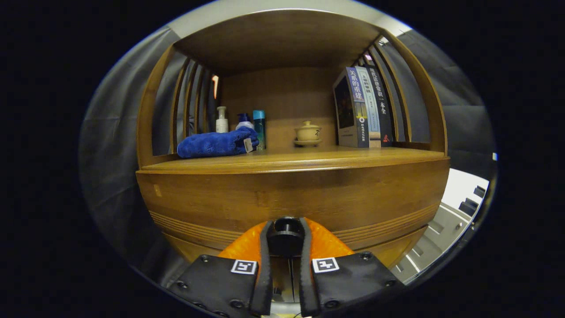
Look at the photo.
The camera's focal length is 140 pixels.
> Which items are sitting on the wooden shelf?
Blue cloth, bottles, lidded cup, books
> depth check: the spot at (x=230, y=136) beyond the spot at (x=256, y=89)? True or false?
false
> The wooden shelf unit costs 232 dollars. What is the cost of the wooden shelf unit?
232 dollars
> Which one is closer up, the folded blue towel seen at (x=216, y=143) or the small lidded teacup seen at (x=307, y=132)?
the folded blue towel
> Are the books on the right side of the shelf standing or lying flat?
The books are standing upright.
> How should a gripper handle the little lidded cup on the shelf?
Gently, keeping it level
